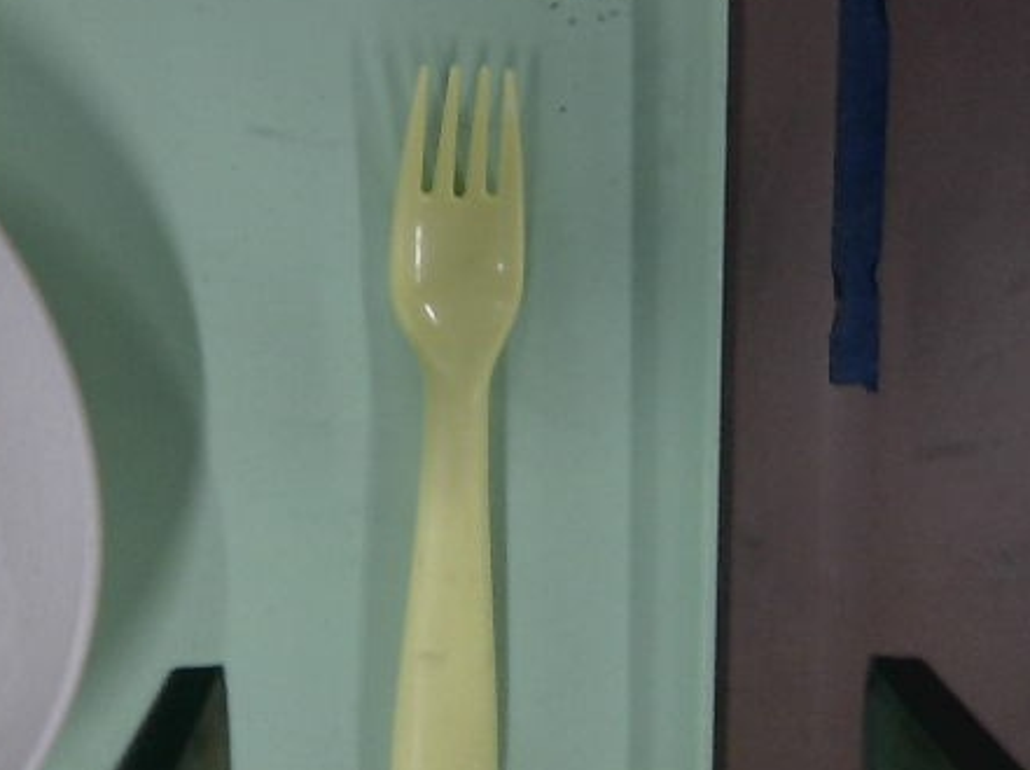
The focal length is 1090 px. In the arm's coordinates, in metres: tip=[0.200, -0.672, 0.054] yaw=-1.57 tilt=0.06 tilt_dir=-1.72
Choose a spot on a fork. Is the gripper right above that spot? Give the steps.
Fork: at (458, 220)
Going straight down, the gripper lands at: (504, 556)
Gap right in the image ≈ -0.008 m
Gap up in the image ≈ 0.067 m
Image right, in the arm's axes = (cos(yaw), sin(yaw)) = (cos(-1.57), sin(-1.57)) = (0.001, -1.000)
Image up, in the arm's axes = (-sin(yaw), cos(yaw)) = (1.000, 0.001)
Move = gap right · image right + gap up · image up = -0.008 · (0.001, -1.000) + 0.067 · (1.000, 0.001) = (0.067, 0.008) m
New position = tip + move = (0.200, -0.672) + (0.067, 0.008) = (0.267, -0.664) m
Length of the move = √(0.067² + 0.008²) = 0.067 m
Lined up (within 0.02 m)? 0.067 ≥ 0.02, so no
